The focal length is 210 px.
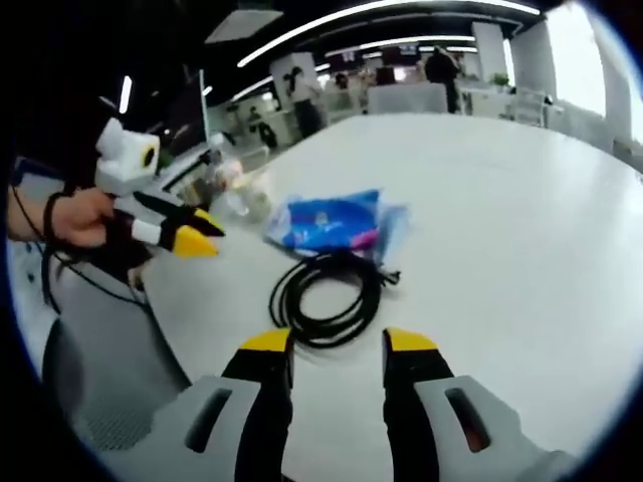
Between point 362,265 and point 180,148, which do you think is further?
point 180,148

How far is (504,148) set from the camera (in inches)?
15.81

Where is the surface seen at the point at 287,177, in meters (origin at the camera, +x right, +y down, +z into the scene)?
(-0.115, -0.149, 0.525)

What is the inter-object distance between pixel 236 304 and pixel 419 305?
211 mm

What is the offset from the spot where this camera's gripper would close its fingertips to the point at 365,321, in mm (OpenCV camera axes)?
(16, 18, 42)

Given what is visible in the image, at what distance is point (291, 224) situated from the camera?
295 millimetres

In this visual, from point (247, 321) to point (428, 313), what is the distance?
0.192 m

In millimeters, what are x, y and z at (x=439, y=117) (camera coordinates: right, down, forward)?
(451, -495, 720)

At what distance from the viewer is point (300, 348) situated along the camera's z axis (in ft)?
0.587

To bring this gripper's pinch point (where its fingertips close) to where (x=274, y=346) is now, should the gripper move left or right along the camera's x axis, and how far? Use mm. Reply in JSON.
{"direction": "left", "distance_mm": 37}

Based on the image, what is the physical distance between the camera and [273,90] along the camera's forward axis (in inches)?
139.04

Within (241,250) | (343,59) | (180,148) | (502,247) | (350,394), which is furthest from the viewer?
(343,59)

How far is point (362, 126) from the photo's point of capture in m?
0.804

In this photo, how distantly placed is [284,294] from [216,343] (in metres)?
0.105

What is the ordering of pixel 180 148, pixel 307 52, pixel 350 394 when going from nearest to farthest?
pixel 350 394, pixel 180 148, pixel 307 52

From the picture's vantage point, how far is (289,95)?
3.011m

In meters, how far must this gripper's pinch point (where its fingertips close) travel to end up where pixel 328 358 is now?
0.068

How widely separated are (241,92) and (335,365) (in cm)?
514.1

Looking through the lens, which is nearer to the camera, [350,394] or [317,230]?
[350,394]

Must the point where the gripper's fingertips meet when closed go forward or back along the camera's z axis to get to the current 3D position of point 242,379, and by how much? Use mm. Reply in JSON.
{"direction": "back", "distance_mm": 70}

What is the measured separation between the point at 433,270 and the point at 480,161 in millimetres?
339

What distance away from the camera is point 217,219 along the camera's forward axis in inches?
17.73

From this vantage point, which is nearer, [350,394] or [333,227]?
[350,394]

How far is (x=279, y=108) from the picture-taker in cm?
366.0

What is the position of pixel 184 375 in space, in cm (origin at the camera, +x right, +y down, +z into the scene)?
(-18.2, 17.2, 17.0)

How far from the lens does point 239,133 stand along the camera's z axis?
3.937 m

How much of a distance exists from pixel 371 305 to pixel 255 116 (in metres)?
4.742
